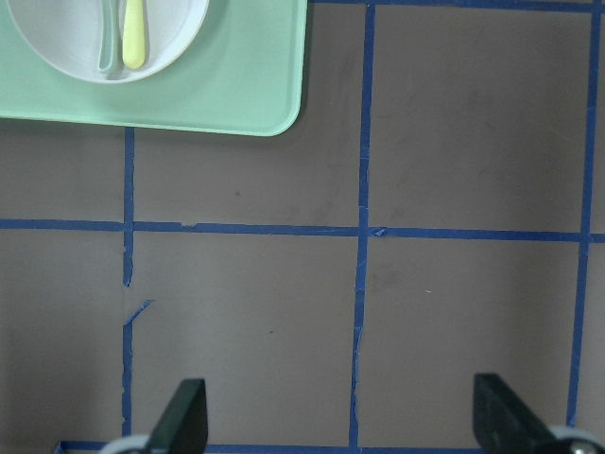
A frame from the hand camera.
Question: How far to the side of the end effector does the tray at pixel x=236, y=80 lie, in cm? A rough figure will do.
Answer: 8 cm to the left

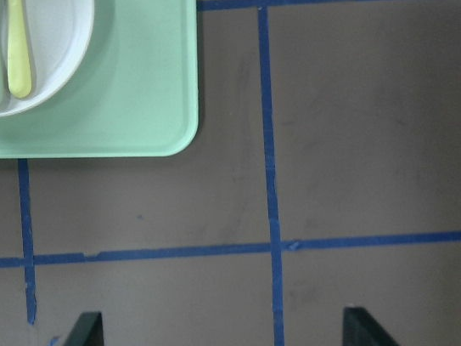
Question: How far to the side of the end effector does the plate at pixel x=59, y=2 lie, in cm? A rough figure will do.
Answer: 14 cm to the left

